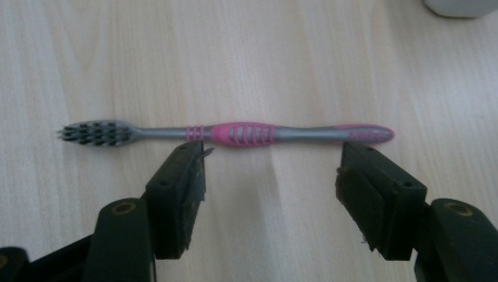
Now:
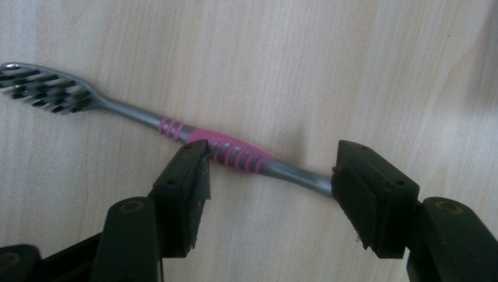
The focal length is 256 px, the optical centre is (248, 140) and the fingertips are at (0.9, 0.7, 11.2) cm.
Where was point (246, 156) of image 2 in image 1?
[259, 132]
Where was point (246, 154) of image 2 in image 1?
[259, 130]
